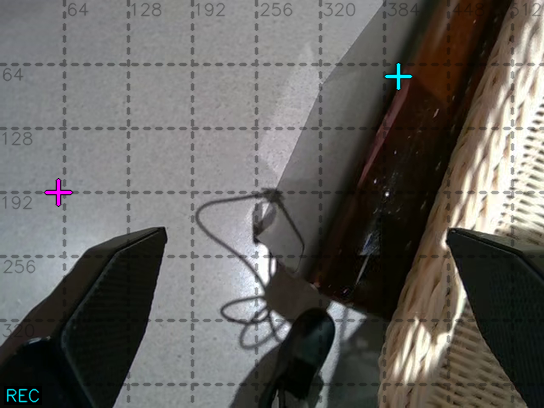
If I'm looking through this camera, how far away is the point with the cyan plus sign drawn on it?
Around 0.203 m.
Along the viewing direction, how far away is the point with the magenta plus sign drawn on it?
0.562 m.
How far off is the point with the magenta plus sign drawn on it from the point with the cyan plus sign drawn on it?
My estimate is 0.570 m.
